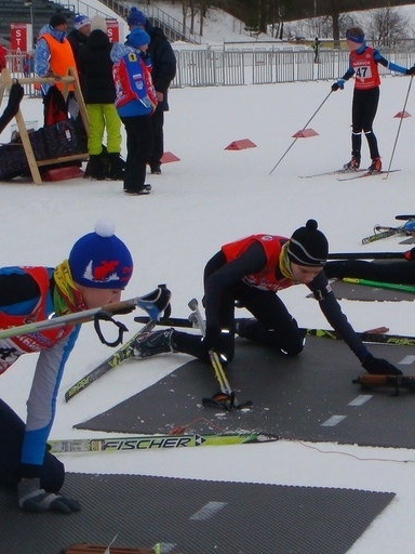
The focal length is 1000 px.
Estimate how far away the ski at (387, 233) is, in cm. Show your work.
Opposite edges: (361, 240), (405, 229)
Actual size ≈ 38.2 cm
Apparent size = √((405 - 361)² + (240 - 229)²) = 45 px
Depth = focal length × actual size / apparent size = 1000 × 38.2 / 45 = 848.9 cm
